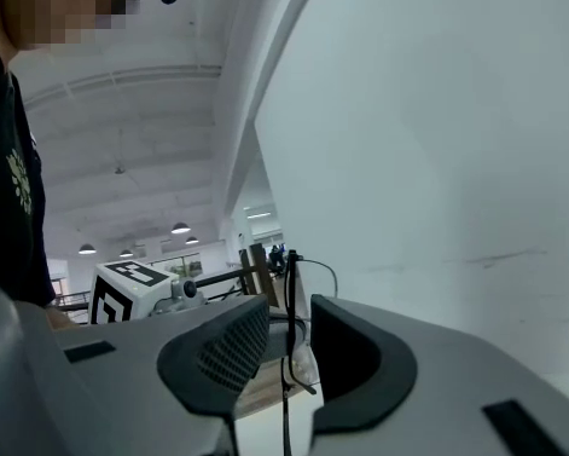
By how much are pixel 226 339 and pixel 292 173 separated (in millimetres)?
883

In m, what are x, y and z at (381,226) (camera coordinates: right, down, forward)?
(0.282, 0.001, 0.495)

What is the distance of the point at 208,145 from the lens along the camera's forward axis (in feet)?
11.82

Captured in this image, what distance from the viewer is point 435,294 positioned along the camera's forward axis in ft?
1.22

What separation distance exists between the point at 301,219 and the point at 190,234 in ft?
16.80

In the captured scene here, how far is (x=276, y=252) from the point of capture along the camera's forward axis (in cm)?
492.1

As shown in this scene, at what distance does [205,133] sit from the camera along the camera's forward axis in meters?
3.19

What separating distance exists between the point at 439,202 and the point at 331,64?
558mm

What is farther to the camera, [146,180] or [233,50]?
[146,180]

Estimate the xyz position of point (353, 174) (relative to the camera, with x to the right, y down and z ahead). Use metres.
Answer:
(0.221, -0.168, 0.543)

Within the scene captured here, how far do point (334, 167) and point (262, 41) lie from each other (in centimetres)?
103.9

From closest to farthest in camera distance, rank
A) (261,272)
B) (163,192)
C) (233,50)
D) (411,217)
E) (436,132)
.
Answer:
(436,132) → (411,217) → (233,50) → (261,272) → (163,192)

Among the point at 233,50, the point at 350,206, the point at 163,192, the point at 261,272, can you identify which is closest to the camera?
the point at 350,206

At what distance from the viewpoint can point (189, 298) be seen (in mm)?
173

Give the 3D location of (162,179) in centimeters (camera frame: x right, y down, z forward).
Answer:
(-314.8, -116.7, 407.8)

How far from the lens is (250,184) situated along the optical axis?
4.37 meters

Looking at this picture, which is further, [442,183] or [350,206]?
[350,206]

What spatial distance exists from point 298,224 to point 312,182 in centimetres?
26.7

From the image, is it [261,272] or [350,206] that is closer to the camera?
[350,206]

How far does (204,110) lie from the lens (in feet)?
8.57

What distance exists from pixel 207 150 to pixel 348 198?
4071mm

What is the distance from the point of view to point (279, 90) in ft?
2.66

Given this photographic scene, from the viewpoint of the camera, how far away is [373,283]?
567mm
